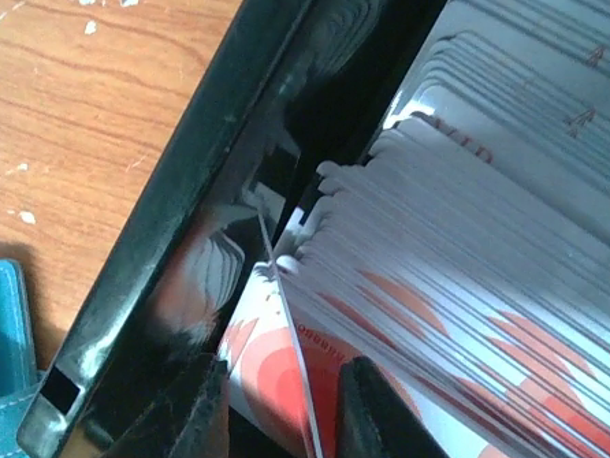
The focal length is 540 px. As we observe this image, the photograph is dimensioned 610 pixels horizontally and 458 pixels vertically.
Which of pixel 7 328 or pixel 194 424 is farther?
pixel 7 328

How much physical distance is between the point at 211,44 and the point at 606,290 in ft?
0.400

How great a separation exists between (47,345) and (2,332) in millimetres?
16

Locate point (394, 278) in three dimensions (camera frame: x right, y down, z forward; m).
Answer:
(0.021, 0.011, 0.128)

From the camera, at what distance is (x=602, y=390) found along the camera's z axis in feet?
0.392

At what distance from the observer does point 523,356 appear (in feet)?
0.401

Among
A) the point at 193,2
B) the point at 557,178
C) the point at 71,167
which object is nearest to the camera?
the point at 557,178

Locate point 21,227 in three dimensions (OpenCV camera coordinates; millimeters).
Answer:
(-103, 0, 189)

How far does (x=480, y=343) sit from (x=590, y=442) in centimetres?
3.1

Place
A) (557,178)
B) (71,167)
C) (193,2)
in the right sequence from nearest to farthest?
1. (557,178)
2. (193,2)
3. (71,167)

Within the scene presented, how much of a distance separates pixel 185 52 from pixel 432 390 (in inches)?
4.63

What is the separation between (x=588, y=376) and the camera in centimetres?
12.0

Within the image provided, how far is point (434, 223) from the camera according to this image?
0.408 ft

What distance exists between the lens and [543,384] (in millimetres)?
122

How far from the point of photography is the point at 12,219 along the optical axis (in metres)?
0.189

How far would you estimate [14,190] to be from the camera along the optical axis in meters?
0.187

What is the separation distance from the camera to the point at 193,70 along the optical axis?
160mm

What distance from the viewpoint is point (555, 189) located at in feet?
0.389

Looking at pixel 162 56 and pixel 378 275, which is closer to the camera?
pixel 378 275

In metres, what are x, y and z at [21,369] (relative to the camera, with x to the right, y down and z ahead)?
(-0.099, 0.049, 0.185)

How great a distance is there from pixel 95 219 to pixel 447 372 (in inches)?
4.80

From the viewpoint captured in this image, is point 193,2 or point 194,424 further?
point 193,2
